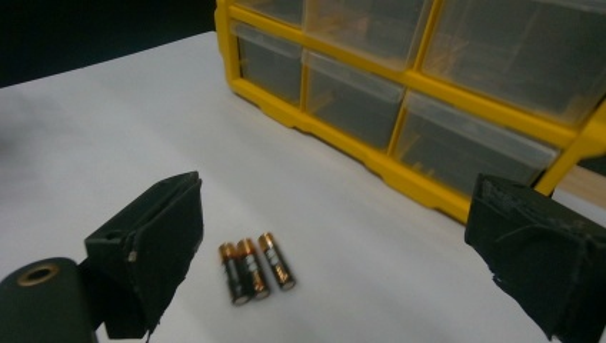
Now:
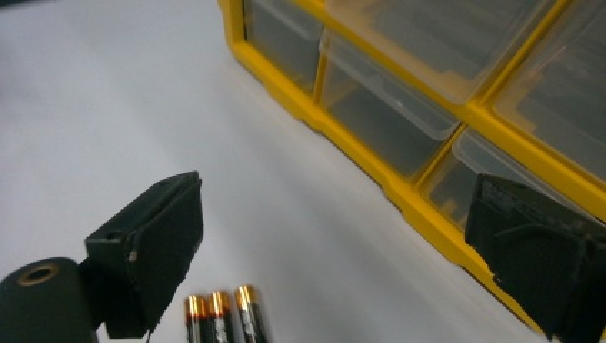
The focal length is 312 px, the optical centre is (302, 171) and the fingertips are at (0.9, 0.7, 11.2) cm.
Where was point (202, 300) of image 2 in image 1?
[233, 245]
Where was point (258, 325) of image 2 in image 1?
[281, 258]
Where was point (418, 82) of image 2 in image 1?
[372, 66]
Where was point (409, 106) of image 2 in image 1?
[370, 86]
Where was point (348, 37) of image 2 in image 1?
[322, 49]
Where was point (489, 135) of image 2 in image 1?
[426, 89]
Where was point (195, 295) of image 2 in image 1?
[227, 242]
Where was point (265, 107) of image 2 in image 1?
[262, 123]
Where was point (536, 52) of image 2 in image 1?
[434, 35]
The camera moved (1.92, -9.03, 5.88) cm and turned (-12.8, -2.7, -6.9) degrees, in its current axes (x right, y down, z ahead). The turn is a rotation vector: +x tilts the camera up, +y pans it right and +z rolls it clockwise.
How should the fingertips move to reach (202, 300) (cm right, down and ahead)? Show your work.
Match in image 1: (233, 245)
Lens distortion: small
Without the rotation = (233, 245) rotated by (12.8, 2.7, 6.9) degrees = (246, 166)
Parallax in y = 166 - 300 = -134 px
Pixels from centre = 166 - 171 = -5 px
Depth = (focal length * move down - pixels from centre * move ahead) / parallax = (312 * (-9.03) - (-5) * 5.88) / (-134) = (-2817.36 - (-29.4)) / (-134) = -2787.96 / (-134) = 20.8 cm
Right of the camera = (x - centre x) * depth / focal length = (202 - 302) * 20.8 / 312 = -6.7 cm
Down from the camera = (y - centre y) * depth / focal length = (300 - 171) * 20.8 / 312 = 8.6 cm
Offset = (right, down, depth) - fingertips = (-6.7, 8.6, 20.8) - (0.9, 0.7, 11.2) = (-7.6, 7.9, 9.6) cm
If I closed now, would that point be between the fingertips? no
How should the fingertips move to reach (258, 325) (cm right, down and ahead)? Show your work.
Match in image 1: (281, 258)
Lens distortion: small
Without the rotation = (281, 258) rotated by (12.8, 2.7, 6.9) degrees = (290, 184)
Parallax in y = 184 - 325 = -141 px
Pixels from centre = 184 - 171 = 13 px
Depth = (focal length * move down - pixels from centre * move ahead) / parallax = (312 * (-9.03) - 13 * 5.88) / (-141) = (-2817.36 - 76.44) / (-141) = -2893.8 / (-141) = 20.5 cm
Right of the camera = (x - centre x) * depth / focal length = (258 - 302) * 20.5 / 312 = -2.9 cm
Down from the camera = (y - centre y) * depth / focal length = (325 - 171) * 20.5 / 312 = 10.1 cm
Offset = (right, down, depth) - fingertips = (-2.9, 10.1, 20.5) - (0.9, 0.7, 11.2) = (-3.8, 9.4, 9.3) cm
If I closed now, would that point be between the fingertips? no
